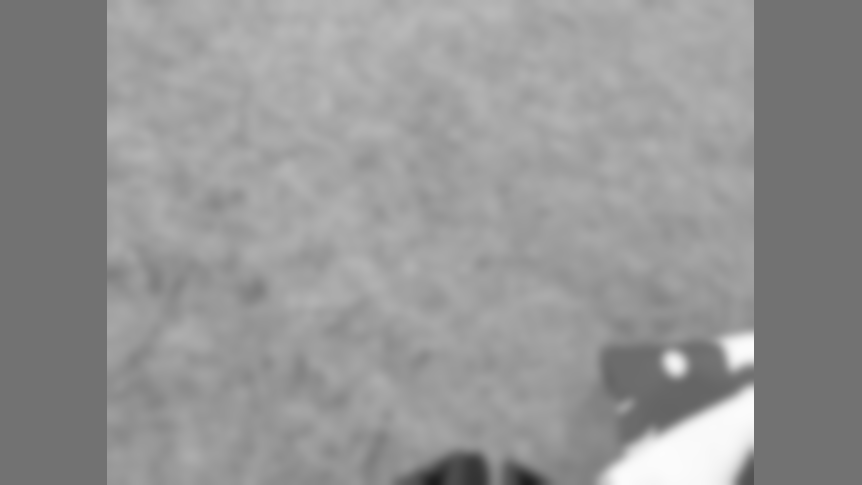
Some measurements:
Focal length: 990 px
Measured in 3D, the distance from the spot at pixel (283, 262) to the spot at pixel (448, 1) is 17.1cm.
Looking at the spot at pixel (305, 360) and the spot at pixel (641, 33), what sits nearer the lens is the spot at pixel (305, 360).
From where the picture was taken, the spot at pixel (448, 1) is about 45.8cm away.
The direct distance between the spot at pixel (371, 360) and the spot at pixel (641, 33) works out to 24.5cm.
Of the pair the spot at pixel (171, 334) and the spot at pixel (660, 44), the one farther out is the spot at pixel (660, 44).
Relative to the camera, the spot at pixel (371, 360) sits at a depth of 33.0cm.
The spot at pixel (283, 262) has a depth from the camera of 34.6cm.
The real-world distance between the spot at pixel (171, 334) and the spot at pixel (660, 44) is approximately 28.5cm.
